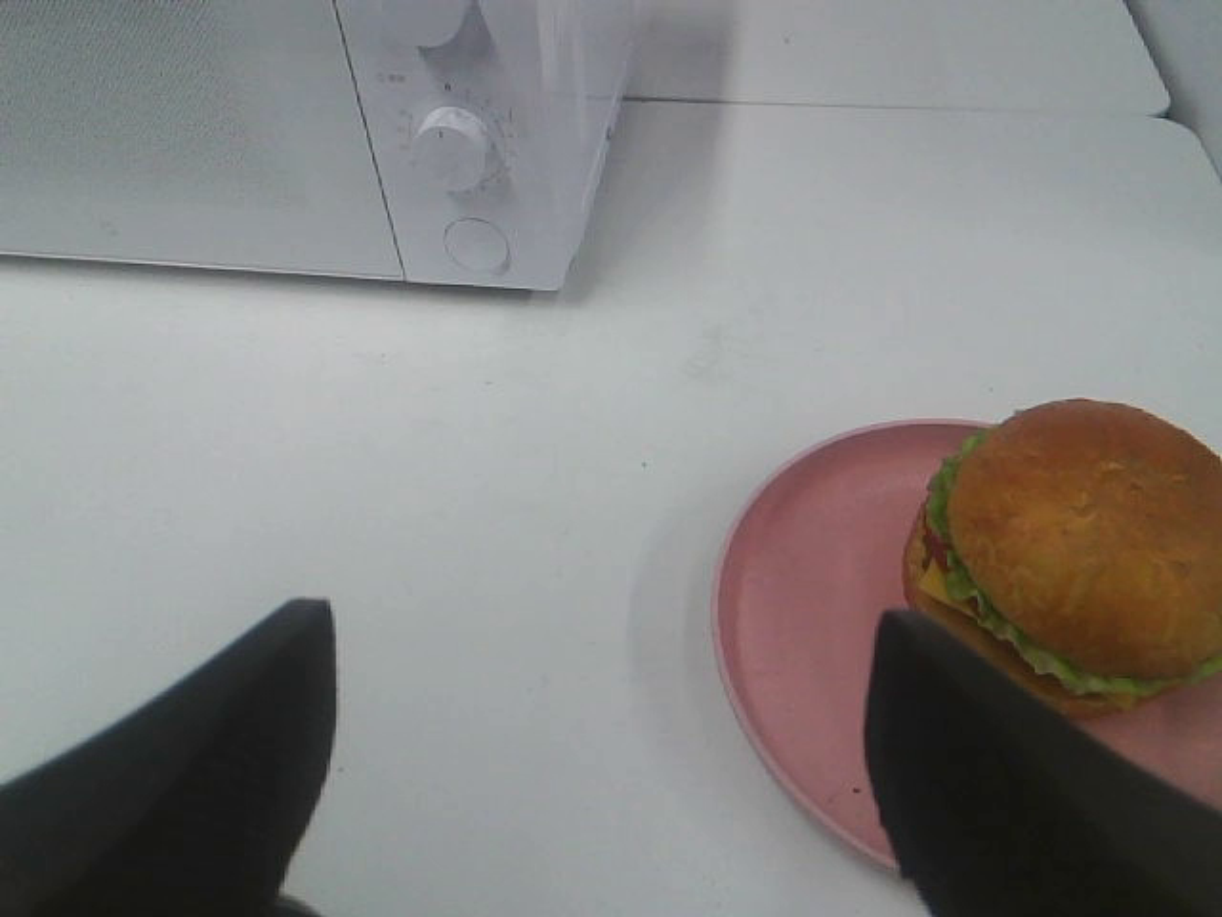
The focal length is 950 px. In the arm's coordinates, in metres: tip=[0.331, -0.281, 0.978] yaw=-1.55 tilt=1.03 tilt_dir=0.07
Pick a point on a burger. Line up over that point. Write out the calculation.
Burger: pixel (1079, 545)
Where the gripper would land: below the picture
Gap right in the picture ≈ 0.139 m
Gap up in the picture ≈ 0.106 m
Picture right, in the arm's axes = (cos(yaw), sin(yaw)) = (cos(-1.55), sin(-1.55)) = (0.021, -1.000)
Picture up, in the arm's axes = (-sin(yaw), cos(yaw)) = (1.000, 0.021)
Move = gap right · picture right + gap up · picture up = 0.139 · (0.021, -1.000) + 0.106 · (1.000, 0.021) = (0.109, -0.137) m
Goal = tip + move = (0.331, -0.281) + (0.109, -0.137) = (0.440, -0.418) m
Length of the move = √(0.109² + (-0.137)²) = 0.175 m
Lined up to begin with (within 0.02 m)? 0.175 ≥ 0.02, so no
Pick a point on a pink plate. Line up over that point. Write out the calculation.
Pink plate: pixel (812, 612)
Where the gripper would land: below the picture
Gap right in the picture ≈ 0.070 m
Gap up in the picture ≈ 0.132 m
Picture right, in the arm's axes = (cos(yaw), sin(yaw)) = (cos(-1.55), sin(-1.55)) = (0.021, -1.000)
Picture up, in the arm's axes = (-sin(yaw), cos(yaw)) = (1.000, 0.021)
Move = gap right · picture right + gap up · picture up = 0.070 · (0.021, -1.000) + 0.132 · (1.000, 0.021) = (0.133, -0.067) m
Goal = tip + move = (0.331, -0.281) + (0.133, -0.067) = (0.464, -0.348) m
Length of the move = √(0.133² + (-0.067)²) = 0.149 m
Lined up to begin with (within 0.02 m)? 0.149 ≥ 0.02, so no
